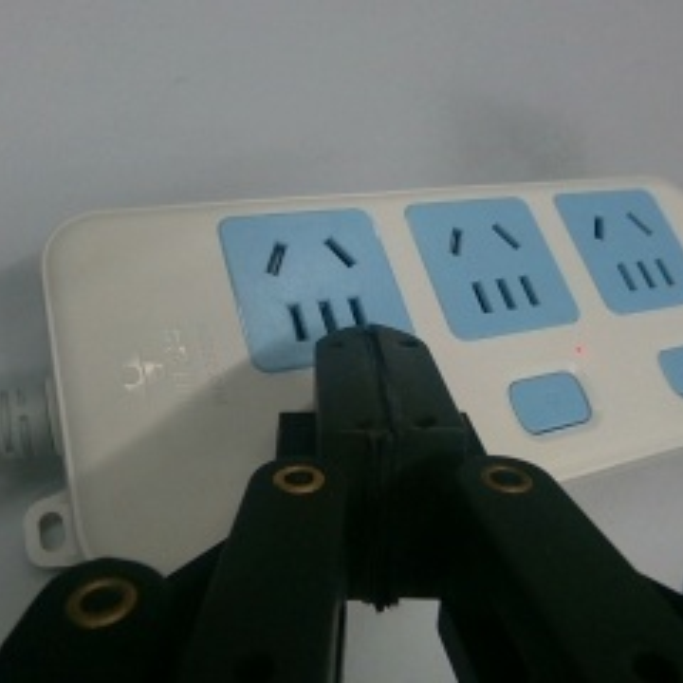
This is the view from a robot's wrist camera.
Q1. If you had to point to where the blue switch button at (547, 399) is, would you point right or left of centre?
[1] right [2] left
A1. 1

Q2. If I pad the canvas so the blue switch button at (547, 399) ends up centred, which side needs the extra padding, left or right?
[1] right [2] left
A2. 1

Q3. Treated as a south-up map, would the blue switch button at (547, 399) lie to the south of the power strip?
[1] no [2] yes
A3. 1

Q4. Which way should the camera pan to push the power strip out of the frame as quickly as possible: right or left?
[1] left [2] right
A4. 1

